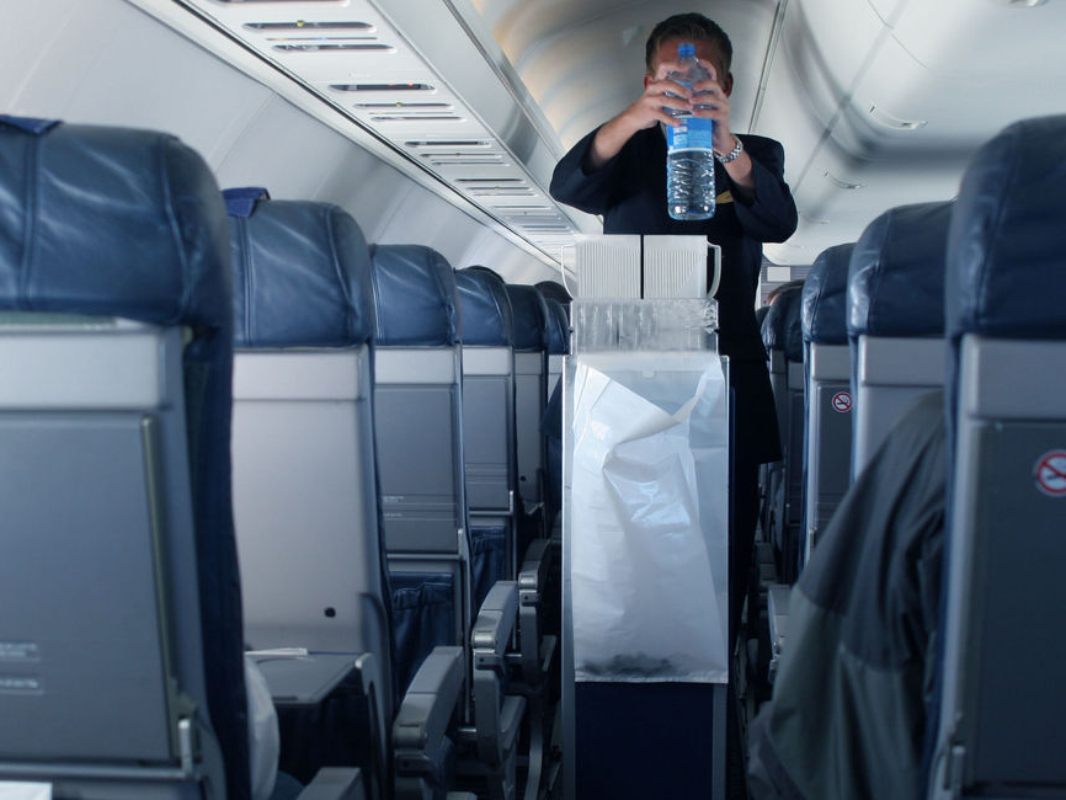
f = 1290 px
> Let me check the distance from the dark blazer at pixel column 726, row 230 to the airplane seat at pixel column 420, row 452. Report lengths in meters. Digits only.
0.64
